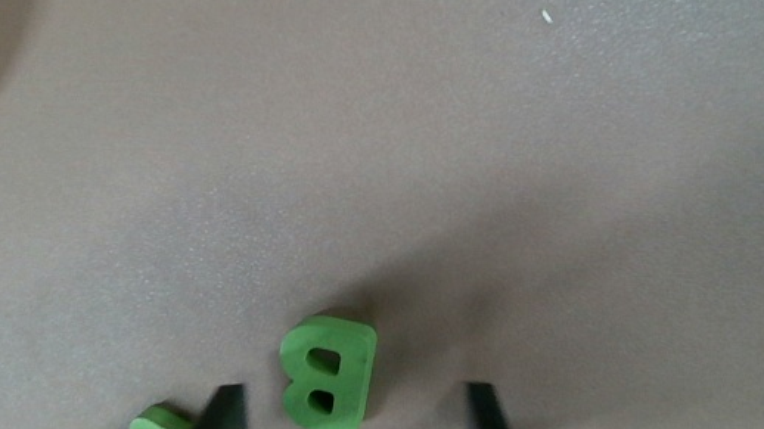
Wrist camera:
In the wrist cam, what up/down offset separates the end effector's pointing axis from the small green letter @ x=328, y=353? 1.7 cm up
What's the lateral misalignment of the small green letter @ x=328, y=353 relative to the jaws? 0.7 cm left
